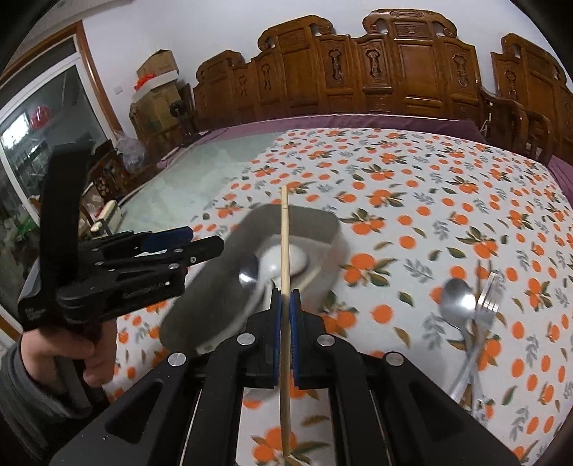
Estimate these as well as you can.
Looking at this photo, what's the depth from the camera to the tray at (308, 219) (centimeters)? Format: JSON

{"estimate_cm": 26.2}

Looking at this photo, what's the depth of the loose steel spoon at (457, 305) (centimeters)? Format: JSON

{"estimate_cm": 16.7}

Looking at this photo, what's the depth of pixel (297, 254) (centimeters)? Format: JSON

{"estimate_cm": 25.2}

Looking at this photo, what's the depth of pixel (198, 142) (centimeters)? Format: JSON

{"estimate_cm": 143.9}

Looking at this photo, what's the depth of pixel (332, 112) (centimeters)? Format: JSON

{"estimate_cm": 110.3}

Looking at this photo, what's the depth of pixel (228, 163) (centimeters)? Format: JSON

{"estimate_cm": 59.7}

